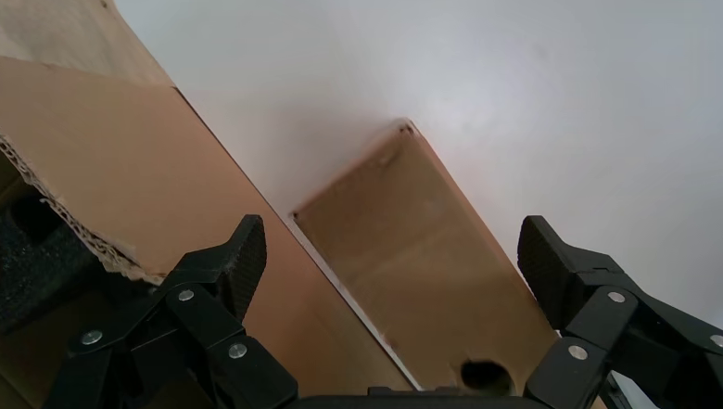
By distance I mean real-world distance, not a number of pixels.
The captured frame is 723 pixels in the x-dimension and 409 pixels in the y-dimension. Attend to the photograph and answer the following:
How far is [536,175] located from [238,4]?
0.914ft

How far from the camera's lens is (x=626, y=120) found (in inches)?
12.90

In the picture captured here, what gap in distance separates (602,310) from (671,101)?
318 millimetres

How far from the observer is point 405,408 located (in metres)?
0.069

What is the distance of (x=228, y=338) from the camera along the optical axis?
0.089 metres

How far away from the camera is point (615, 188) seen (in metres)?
0.345

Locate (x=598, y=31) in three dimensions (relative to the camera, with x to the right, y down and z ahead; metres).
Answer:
(0.184, -0.134, 0.308)

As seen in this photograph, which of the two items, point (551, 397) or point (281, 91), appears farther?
point (281, 91)

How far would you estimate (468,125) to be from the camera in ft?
1.089

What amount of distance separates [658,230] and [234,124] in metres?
0.385

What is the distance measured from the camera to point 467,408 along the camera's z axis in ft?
0.226

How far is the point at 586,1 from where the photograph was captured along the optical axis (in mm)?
302

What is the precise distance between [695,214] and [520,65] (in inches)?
8.34

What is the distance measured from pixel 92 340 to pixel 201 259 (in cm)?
3.8

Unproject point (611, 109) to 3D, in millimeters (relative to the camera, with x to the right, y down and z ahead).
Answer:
(205, -78, 325)

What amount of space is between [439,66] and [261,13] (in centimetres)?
14.4

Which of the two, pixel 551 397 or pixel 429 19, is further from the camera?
pixel 429 19

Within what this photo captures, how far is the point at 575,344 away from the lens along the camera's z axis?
8.4 centimetres

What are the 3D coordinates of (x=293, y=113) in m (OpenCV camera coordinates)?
(-0.056, -0.075, 0.333)

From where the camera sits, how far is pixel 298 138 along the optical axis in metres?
0.339

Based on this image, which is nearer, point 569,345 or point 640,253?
point 569,345
